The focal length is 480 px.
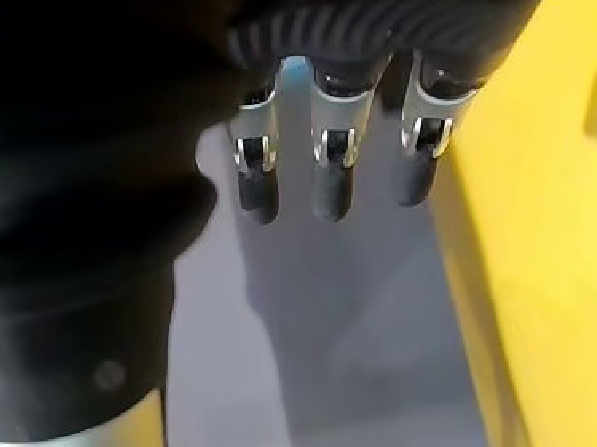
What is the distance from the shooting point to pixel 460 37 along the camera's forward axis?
0.092 metres

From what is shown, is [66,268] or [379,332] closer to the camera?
[66,268]

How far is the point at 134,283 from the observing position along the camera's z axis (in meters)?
0.062

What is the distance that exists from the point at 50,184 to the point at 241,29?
2.9 centimetres

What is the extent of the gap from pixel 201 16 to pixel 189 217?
0.025 metres

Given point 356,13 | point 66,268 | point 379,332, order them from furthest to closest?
1. point 379,332
2. point 356,13
3. point 66,268

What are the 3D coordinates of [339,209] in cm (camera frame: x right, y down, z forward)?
(1.9, -0.6, 23.5)

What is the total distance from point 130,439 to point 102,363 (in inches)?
0.75

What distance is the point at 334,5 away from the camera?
71mm

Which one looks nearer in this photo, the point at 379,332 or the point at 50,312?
the point at 50,312

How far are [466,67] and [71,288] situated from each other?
9.6cm

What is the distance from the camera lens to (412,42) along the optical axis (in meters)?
0.092

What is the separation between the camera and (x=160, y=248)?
0.064 metres

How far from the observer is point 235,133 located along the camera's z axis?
16.6 centimetres

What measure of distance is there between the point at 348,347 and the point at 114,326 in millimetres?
808

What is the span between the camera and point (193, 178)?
0.224ft

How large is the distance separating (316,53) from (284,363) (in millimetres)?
820

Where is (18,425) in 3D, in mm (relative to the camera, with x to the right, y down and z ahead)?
(-39, 28, 64)

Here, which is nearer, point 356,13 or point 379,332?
point 356,13

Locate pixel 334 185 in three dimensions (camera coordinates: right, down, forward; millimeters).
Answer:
(15, -16, 213)

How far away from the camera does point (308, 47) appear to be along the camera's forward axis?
3.17 inches

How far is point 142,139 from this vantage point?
0.055m

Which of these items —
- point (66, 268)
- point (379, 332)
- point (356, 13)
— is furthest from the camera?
point (379, 332)
